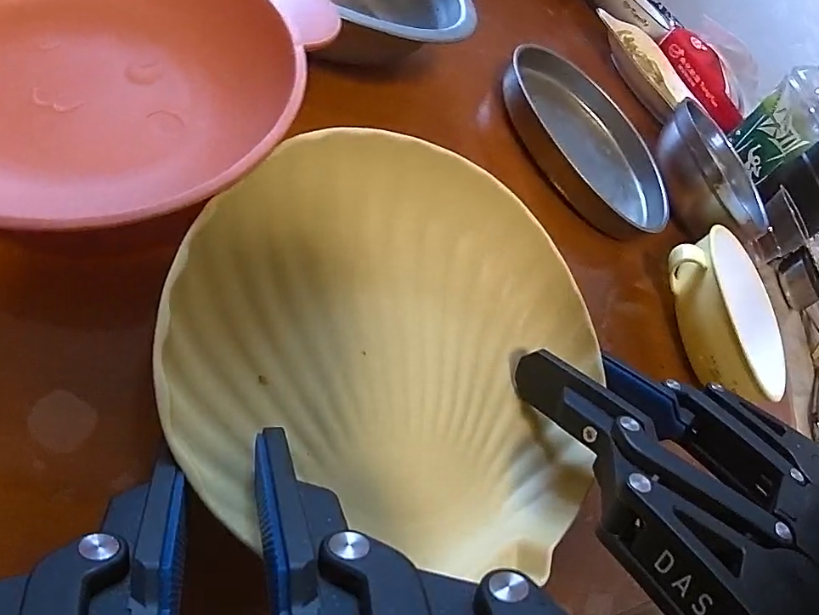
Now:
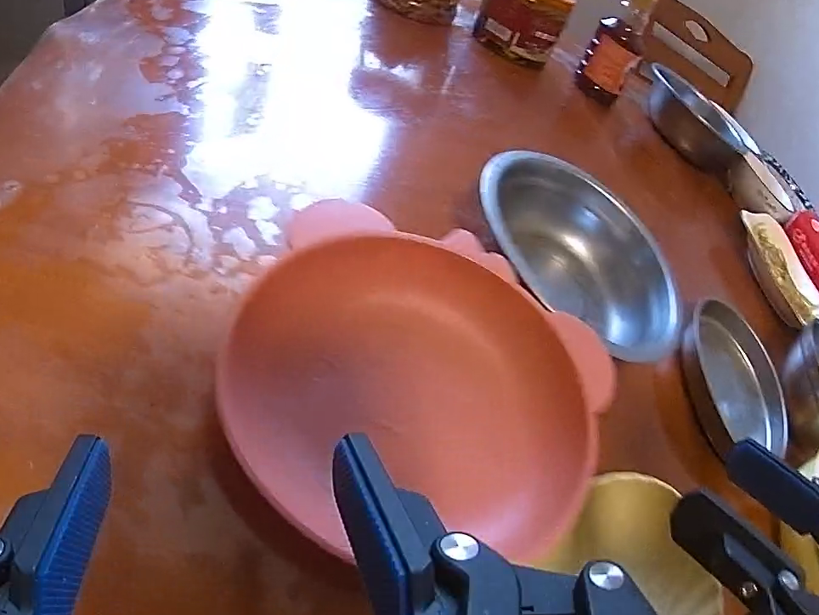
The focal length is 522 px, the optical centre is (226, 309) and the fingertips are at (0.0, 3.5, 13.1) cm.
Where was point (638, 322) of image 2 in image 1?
[416, 23]
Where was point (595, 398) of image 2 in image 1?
[308, 35]
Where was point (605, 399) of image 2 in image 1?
[323, 37]
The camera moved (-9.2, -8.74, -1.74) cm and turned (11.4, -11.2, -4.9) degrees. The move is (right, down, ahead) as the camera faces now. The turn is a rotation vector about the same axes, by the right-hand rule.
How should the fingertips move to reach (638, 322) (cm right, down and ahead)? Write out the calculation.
Match in image 1: (416, 23)
Lens distortion: too large to triangulate
Estimated depth: about 23.4 cm
Right of the camera: about 24.0 cm
Down from the camera: about 0.8 cm
From the fingertips = (right, down, depth) - fingertips = (24.0, 0.8, 23.4) - (0.0, 3.5, 13.1) = (24.0, -2.7, 10.3) cm
Between the fingers? no
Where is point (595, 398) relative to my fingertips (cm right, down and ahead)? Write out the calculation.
Match in image 1: (308, 35)
Lens distortion: too large to triangulate
Estimated depth: about 17.3 cm
Right of the camera: about 15.2 cm
Down from the camera: about 3.6 cm
From the fingertips = (right, down, depth) - fingertips = (15.2, 3.6, 17.3) - (0.0, 3.5, 13.1) = (15.2, 0.1, 4.2) cm
Between the fingers? no
